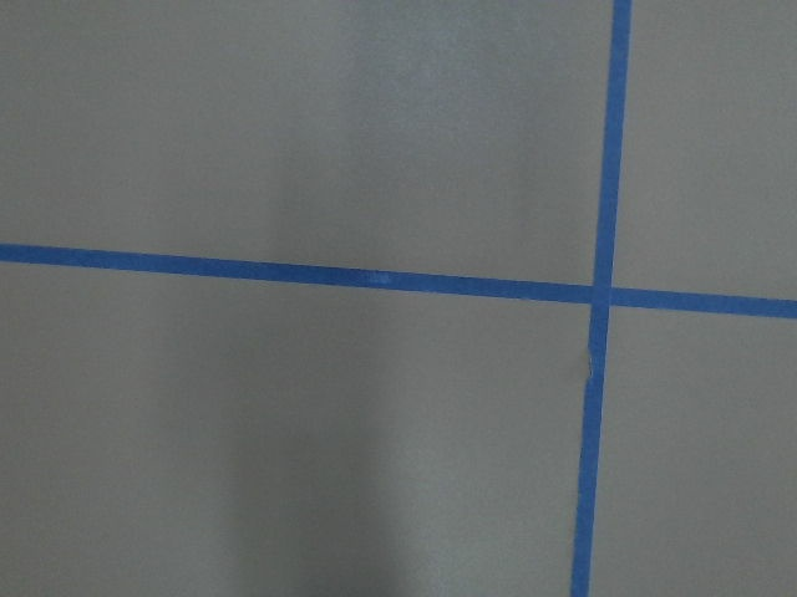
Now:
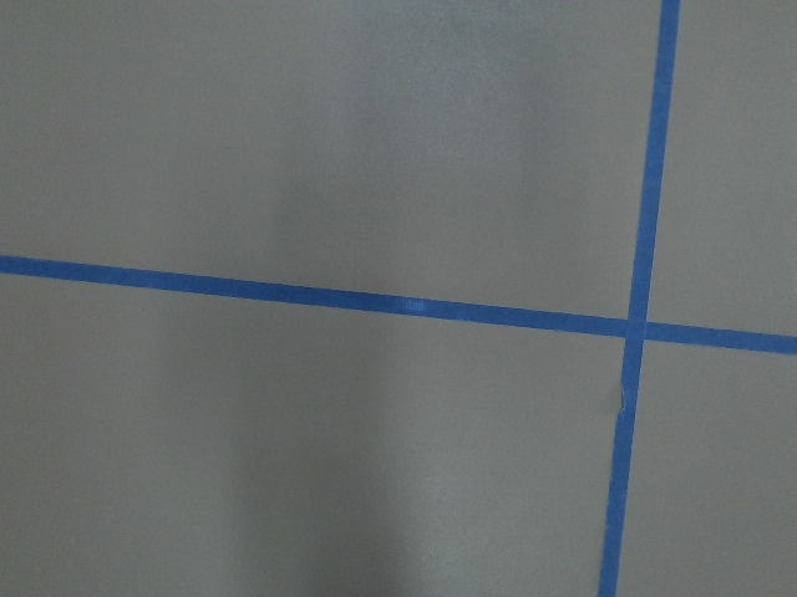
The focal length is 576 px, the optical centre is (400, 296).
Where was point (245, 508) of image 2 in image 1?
[216, 488]
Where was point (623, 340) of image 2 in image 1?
[589, 306]
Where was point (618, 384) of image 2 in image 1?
[585, 351]
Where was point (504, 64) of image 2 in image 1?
[463, 37]
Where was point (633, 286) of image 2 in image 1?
[597, 253]
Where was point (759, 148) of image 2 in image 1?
[715, 114]
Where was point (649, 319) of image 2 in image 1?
[614, 284]
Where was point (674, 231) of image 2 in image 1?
[635, 198]
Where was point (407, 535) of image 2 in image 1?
[380, 510]
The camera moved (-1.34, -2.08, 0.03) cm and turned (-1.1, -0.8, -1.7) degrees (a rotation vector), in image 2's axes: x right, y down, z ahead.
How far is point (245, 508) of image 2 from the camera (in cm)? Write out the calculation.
Same point in image 1: (216, 488)
Lens distortion: small
Corrected for the turn = (216, 488) rotated by (1.1, 0.8, 1.7) degrees = (221, 470)
Shift in y = 470 - 508 = -38 px
Pixels from centre = 470 - 296 = 174 px
Depth = (focal length * move down - pixels from centre * move ahead) / shift = (576 * (-2.08) - 174 * 0.03) / (-38) = (-1198.08 - 5.22) / (-38) = -1203.3 / (-38) = 31.7 cm
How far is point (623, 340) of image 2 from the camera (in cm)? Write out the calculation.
Same point in image 1: (589, 306)
Lens distortion: small
Corrected for the turn = (589, 306) rotated by (1.1, 0.8, 1.7) degrees = (598, 301)
Shift in y = 301 - 340 = -39 px
Pixels from centre = 301 - 296 = 5 px
Depth = (focal length * move down - pixels from centre * move ahead) / shift = (576 * (-2.08) - 5 * 0.03) / (-39) = (-1198.08 - 0.15) / (-39) = -1198.23 / (-39) = 30.7 cm
